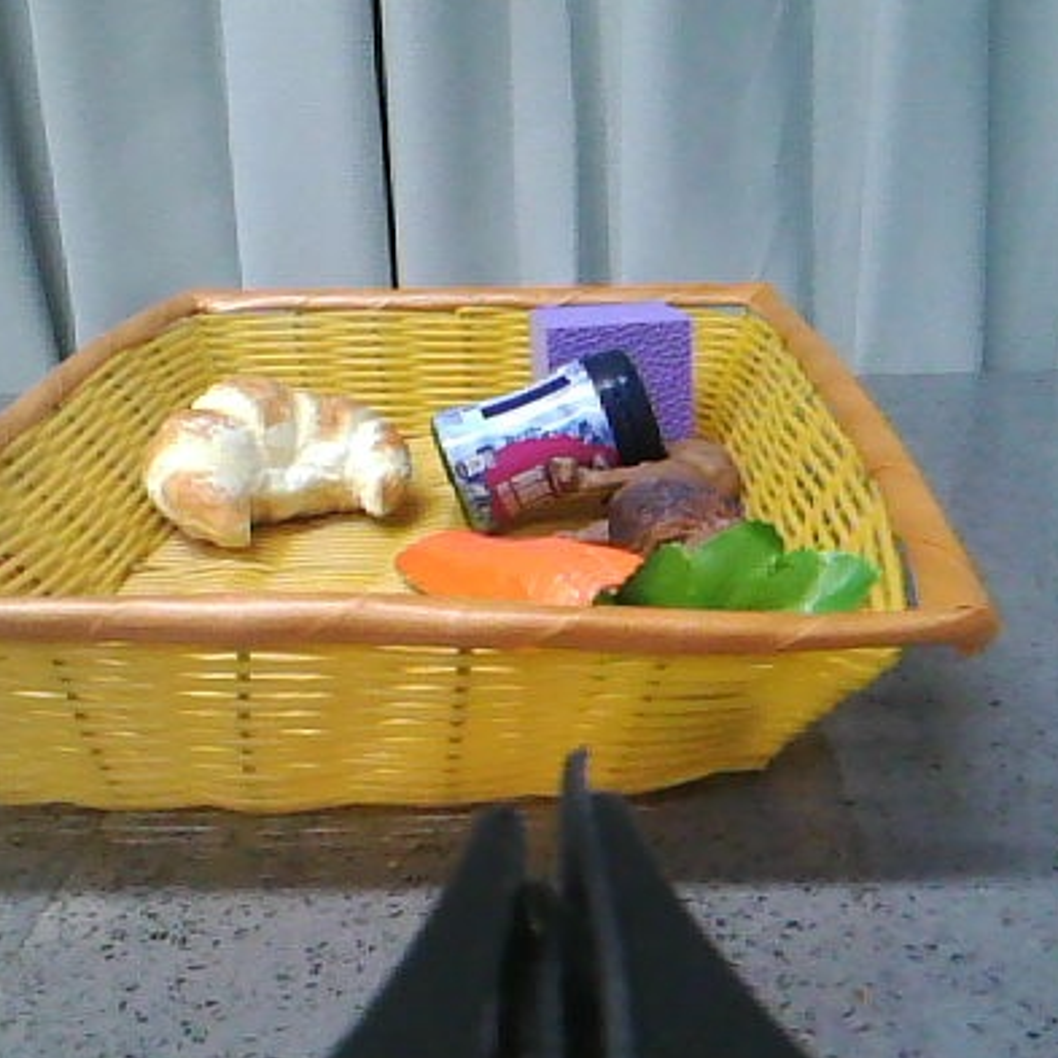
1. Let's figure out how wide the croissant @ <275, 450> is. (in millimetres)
about 54 millimetres
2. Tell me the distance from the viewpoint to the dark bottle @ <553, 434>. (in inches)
about 18.7 inches
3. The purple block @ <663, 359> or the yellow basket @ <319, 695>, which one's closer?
the yellow basket
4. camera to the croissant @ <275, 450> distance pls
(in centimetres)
about 49.8 centimetres
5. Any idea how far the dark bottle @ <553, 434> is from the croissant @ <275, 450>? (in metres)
about 0.106 metres
